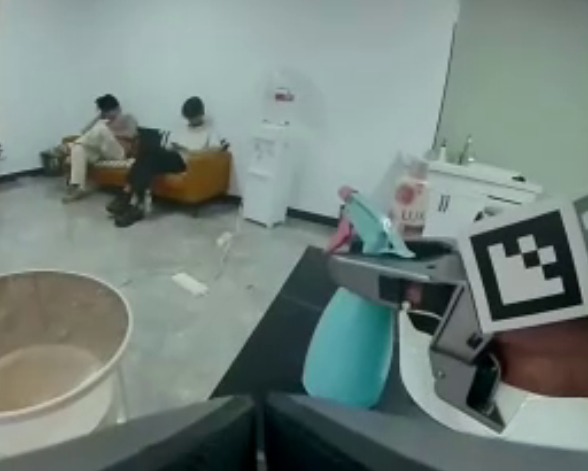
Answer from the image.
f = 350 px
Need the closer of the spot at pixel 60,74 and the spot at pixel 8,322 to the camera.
The spot at pixel 8,322.

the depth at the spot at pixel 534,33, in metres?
2.30 m.

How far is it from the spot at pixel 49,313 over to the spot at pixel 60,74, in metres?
3.54 m.

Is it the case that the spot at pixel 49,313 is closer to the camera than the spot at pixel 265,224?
Yes.

